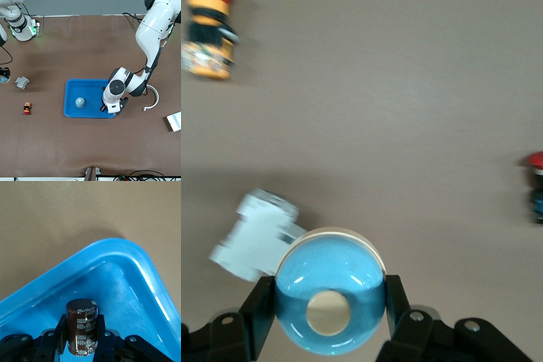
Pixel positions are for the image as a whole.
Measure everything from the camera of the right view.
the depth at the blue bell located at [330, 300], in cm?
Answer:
approximately 13.3 centimetres
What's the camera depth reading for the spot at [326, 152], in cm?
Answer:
approximately 29.1 centimetres
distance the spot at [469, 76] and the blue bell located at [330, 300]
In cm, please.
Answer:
approximately 25.8 centimetres
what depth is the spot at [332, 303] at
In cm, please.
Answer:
approximately 13.3 centimetres
